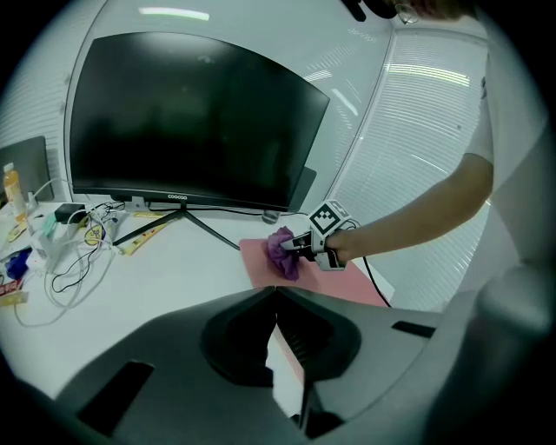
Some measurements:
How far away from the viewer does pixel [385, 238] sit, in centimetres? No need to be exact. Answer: 21 centimetres
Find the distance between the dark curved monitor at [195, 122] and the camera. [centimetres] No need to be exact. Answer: 20 centimetres
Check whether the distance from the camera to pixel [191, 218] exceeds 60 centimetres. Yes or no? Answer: No
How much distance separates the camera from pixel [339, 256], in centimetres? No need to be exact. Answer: 29 centimetres
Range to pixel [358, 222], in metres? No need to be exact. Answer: 0.67 metres
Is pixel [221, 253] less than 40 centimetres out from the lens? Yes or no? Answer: Yes
